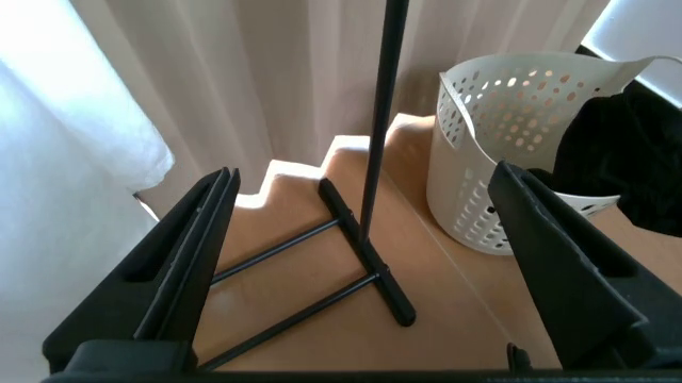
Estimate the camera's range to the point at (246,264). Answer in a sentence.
In this image, the depth of the point at (246,264) is roughly 82.2 centimetres.
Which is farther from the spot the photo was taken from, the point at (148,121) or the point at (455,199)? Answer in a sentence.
Of the two, the point at (148,121) and the point at (455,199), the farther is the point at (455,199).
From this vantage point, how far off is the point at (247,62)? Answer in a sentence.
The camera sees the point at (247,62) at a depth of 64.7 centimetres.
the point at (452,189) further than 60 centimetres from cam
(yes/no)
Yes
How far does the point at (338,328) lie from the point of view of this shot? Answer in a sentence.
Along the camera's viewing axis, the point at (338,328) is 75.1 centimetres out.
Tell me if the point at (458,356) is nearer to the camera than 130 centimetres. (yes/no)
Yes
